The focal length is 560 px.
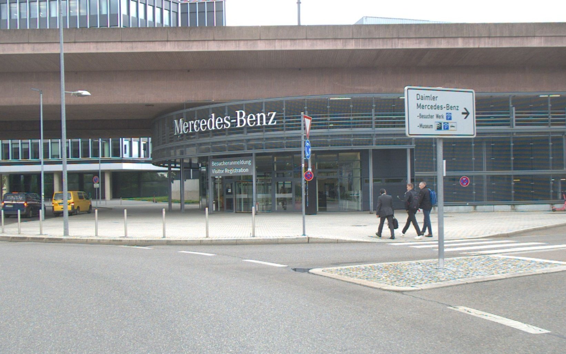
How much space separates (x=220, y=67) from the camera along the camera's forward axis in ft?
131

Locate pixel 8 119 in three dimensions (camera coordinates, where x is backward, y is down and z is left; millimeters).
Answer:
(-45790, -4524, 22680)

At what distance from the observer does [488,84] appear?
40896 millimetres

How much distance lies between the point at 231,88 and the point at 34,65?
45.0 ft

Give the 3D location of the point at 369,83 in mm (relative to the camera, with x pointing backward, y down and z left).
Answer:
(-40593, -6485, -6272)

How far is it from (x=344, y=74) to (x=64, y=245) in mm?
26986

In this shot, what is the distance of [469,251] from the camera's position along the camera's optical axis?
47.0ft

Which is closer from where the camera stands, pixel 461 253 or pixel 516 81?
pixel 461 253

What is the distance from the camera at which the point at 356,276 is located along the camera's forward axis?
10170mm

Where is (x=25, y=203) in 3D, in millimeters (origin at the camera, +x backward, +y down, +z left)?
(-41807, 1864, 19464)

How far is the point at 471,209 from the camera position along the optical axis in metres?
35.1

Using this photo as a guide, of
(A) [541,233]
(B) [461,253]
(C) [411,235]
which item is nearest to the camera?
(B) [461,253]

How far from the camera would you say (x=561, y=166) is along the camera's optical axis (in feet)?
120

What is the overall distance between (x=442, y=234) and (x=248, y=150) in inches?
749

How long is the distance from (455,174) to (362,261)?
24.3 m

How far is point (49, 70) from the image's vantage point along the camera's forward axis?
39579 mm

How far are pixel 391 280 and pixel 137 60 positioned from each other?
3214 centimetres

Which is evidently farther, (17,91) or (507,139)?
(17,91)

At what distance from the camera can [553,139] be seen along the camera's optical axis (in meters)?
35.4

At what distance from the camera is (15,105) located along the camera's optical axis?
40192 mm

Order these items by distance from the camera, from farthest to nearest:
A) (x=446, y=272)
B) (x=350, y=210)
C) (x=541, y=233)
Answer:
(x=350, y=210) → (x=541, y=233) → (x=446, y=272)

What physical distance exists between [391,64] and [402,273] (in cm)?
3160
